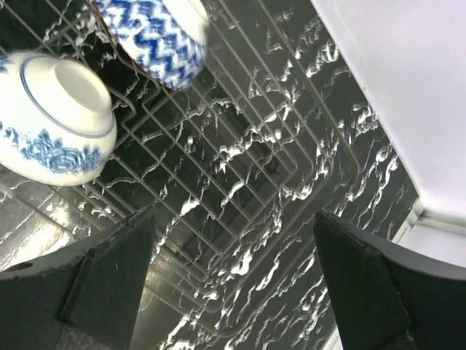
**Question:** Test item: indicate whether the blue-patterned white bowl near [161, 33] is located left or right of the gripper.
**Answer:** Left

**Question:** How much does the wrist need to advance for the fingertips to be even with the blue-patterned white bowl near [161, 33]? I need it in cm.
**Answer:** 15.4 centimetres

